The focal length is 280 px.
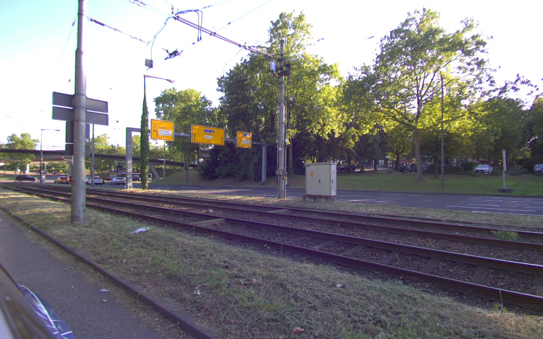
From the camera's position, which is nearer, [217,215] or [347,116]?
[217,215]

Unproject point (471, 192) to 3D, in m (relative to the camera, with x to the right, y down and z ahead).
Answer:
(16.16, 1.82, 22.30)

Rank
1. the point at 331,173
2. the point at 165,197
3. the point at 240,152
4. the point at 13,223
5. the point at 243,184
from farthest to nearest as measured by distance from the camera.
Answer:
the point at 240,152 → the point at 243,184 → the point at 165,197 → the point at 331,173 → the point at 13,223

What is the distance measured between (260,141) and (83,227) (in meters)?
39.2

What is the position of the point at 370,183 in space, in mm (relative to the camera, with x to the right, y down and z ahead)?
(11463, 1571, 31387)

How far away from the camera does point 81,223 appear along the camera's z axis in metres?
7.75

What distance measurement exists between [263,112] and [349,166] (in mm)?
16845

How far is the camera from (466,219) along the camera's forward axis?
27.8ft

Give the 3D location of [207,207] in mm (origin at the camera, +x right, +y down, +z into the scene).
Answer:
(-2738, 1705, 12833)

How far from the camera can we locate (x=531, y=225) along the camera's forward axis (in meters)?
7.44

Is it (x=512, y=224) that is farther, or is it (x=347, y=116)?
(x=347, y=116)

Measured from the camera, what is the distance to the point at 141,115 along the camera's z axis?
964 inches

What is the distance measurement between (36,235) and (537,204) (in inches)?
801

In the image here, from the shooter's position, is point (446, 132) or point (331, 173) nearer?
point (331, 173)

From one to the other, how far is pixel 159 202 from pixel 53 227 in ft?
28.1

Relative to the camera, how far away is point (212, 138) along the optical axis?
33295 millimetres

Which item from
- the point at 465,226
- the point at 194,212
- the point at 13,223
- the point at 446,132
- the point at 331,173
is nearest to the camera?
the point at 465,226

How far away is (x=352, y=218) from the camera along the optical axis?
9.74 m

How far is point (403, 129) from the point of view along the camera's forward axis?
32364 mm

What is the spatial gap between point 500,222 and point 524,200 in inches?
470

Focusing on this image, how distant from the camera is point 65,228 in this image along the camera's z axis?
23.1 feet

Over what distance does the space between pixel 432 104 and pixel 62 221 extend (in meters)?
28.2

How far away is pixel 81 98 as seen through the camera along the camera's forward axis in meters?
7.86
